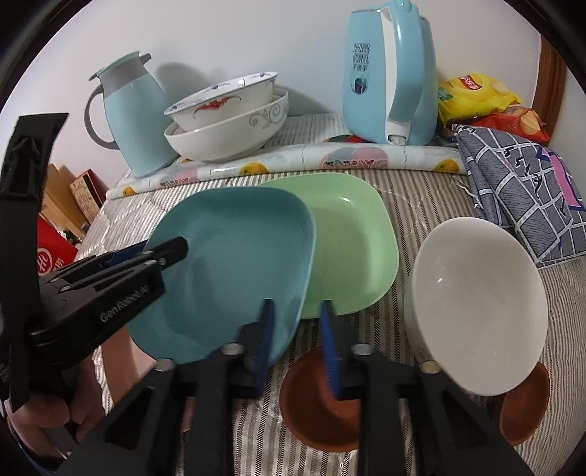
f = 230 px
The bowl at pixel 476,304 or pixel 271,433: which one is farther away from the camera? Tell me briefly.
Looks like the bowl at pixel 476,304.
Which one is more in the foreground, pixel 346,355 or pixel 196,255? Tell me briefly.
Should be pixel 346,355.
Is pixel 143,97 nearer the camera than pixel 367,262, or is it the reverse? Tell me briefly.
Pixel 367,262.
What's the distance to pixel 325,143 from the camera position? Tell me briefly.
The depth is 26.8cm.
